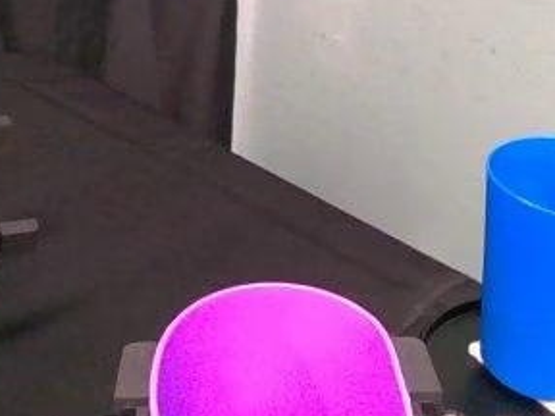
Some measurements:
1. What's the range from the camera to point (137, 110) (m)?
Around 0.727 m.
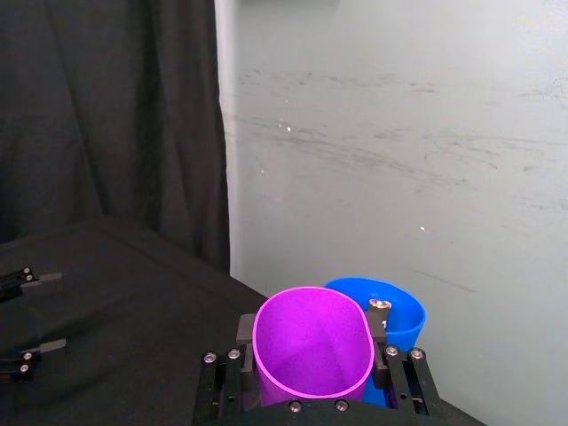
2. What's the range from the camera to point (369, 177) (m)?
Around 0.666 m.
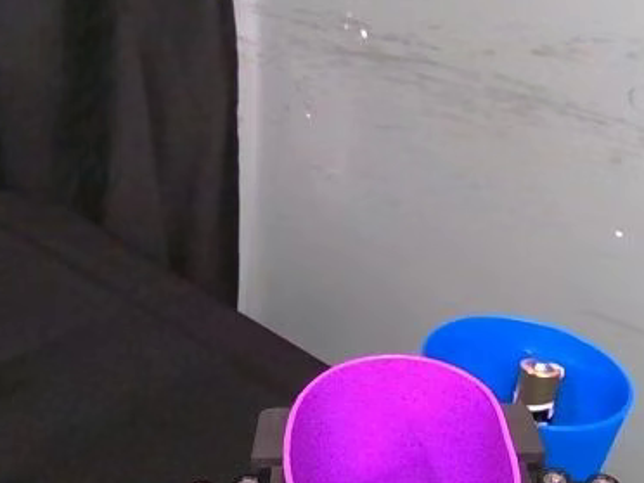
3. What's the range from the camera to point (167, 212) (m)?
Around 0.910 m.
